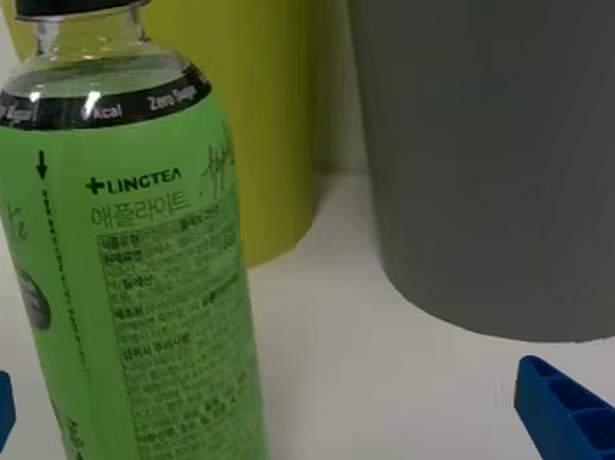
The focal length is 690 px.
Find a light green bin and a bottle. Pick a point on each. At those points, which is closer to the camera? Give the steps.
Light green bin: pixel (223, 28), depth ~ 33.3 cm
Bottle: pixel (131, 270), depth ~ 16.4 cm
Depths: 16.4 < 33.3
Closer to the camera: bottle
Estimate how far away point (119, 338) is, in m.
0.171
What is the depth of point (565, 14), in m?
0.248
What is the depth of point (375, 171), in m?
0.359
